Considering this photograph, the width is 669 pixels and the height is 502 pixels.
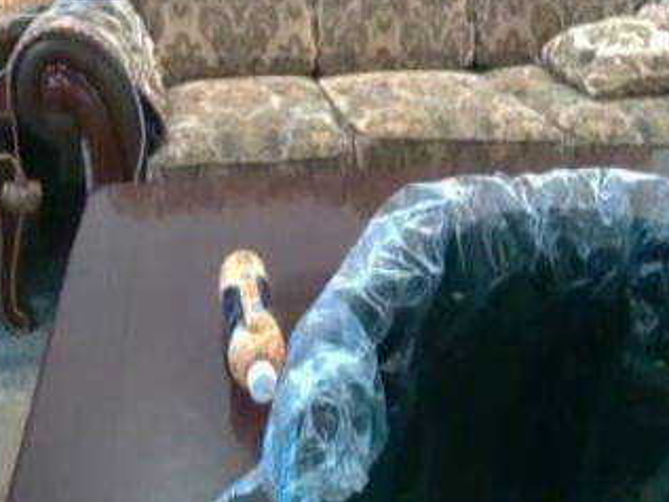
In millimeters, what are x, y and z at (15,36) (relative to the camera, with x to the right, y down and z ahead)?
(-939, -477, 1930)

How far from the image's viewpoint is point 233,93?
2.04m

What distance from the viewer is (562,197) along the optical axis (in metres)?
0.26

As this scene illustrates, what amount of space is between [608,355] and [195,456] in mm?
508

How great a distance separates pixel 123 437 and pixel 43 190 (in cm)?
116.9

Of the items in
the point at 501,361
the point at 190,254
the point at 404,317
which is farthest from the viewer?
the point at 190,254

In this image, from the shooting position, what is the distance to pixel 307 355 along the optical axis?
0.630 feet

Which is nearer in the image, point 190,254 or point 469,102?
point 190,254

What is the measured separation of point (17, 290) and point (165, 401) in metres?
1.23

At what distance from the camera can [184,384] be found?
80.0 cm

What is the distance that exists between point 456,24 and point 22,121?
56.38 inches

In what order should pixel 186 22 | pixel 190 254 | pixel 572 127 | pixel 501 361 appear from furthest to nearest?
1. pixel 186 22
2. pixel 572 127
3. pixel 190 254
4. pixel 501 361

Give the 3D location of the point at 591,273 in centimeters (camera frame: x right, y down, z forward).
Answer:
(9.3, 0.6, 26.5)

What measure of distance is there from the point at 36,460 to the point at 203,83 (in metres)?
1.59

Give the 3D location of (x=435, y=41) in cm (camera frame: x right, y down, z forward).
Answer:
(32.8, -52.7, 236.9)

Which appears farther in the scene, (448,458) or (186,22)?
(186,22)

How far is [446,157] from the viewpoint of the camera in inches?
71.52

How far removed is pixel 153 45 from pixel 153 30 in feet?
0.12

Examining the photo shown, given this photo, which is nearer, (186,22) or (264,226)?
(264,226)

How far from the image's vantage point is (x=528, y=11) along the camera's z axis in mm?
2401

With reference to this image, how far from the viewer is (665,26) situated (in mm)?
2190

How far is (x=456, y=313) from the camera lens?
0.25 metres

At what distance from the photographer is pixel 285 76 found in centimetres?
224.1
